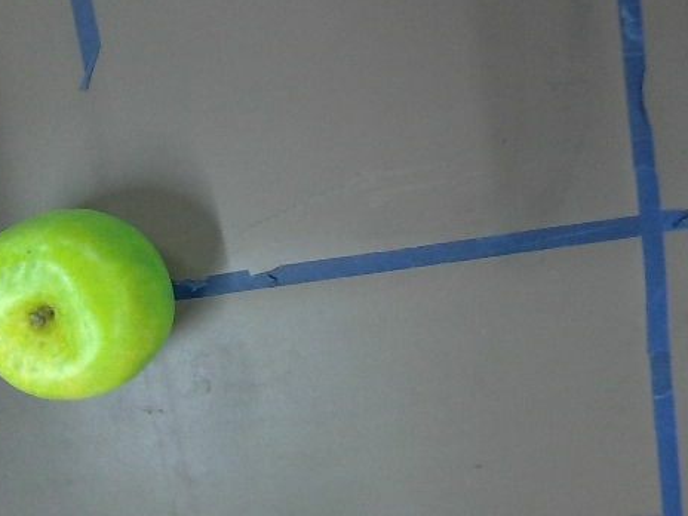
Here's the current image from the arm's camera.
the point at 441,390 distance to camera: 33.4 cm.
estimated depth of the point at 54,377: 27.7 cm.
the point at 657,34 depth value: 30.4 cm.
